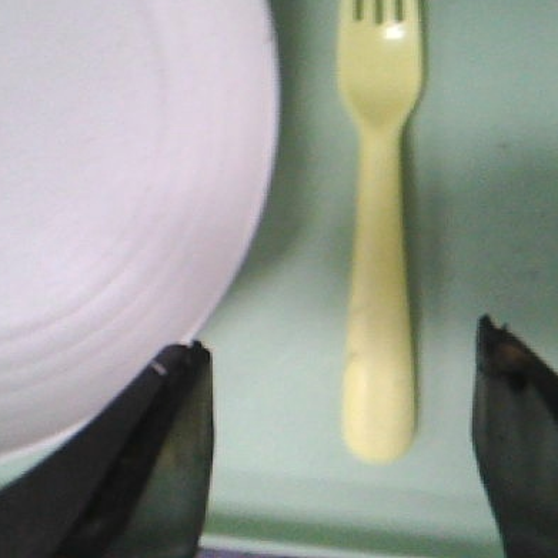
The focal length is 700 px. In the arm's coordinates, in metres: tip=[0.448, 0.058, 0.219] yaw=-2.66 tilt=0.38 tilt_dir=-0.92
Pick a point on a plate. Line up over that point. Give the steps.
Plate: pixel (46, 159)
Going straight down, the gripper lands at: (362, 311)
Error right in the image ≈ -0.095 m
Error up in the image ≈ 0.049 m
Image right, in the arm's axes = (cos(yaw), sin(yaw)) = (cos(-2.66), sin(-2.66)) = (-0.886, -0.463)
Image up, in the arm's axes = (-sin(yaw), cos(yaw)) = (0.463, -0.886)
Move = error right × image right + error up × image up = -0.095 × (-0.886, -0.463) + 0.049 × (0.463, -0.886) = (0.107, 0.001) m
Target = tip + move = (0.448, 0.058) + (0.107, 0.001) = (0.555, 0.059) m
Distance to move = √(0.107² + 0.001²) = 0.107 m
Lined up before moving (within 0.02 m)? 0.107 ≥ 0.02, so no
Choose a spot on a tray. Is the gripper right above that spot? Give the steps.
Tray: pixel (515, 87)
Going straight down, the gripper lands at: (362, 311)
Error right in the image ≈ 0.048 m
Error up in the image ≈ 0.065 m
Image right, in the arm's axes = (cos(yaw), sin(yaw)) = (cos(-2.66), sin(-2.66)) = (-0.886, -0.463)
Image up, in the arm's axes = (-sin(yaw), cos(yaw)) = (0.463, -0.886)
Move = error right × image right + error up × image up = 0.048 × (-0.886, -0.463) + 0.065 × (0.463, -0.886) = (-0.012, -0.080) m
Target = tip + move = (0.448, 0.058) + (-0.012, -0.080) = (0.436, -0.022) m
Distance to move = √((-0.012)² + (-0.080)²) = 0.081 m
Lined up (within 0.02 m)? 0.081 ≥ 0.02, so no
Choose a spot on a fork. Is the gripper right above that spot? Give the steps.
Fork: pixel (380, 201)
Going straight down, the gripper lands at: (362, 311)
Error right in the image ≈ 0.006 m
Error up in the image ≈ 0.033 m
Image right, in the arm's axes = (cos(yaw), sin(yaw)) = (cos(-2.66), sin(-2.66)) = (-0.886, -0.463)
Image up, in the arm's axes = (-sin(yaw), cos(yaw)) = (0.463, -0.886)
Move = error right × image right + error up × image up = 0.006 × (-0.886, -0.463) + 0.033 × (0.463, -0.886) = (0.010, -0.032) m
Target = tip + move = (0.448, 0.058) + (0.010, -0.032) = (0.458, 0.026) m
Distance to move = √(0.010² + (-0.032)²) = 0.034 m
Lined up (within 0.02 m)? 0.034 ≥ 0.02, so no
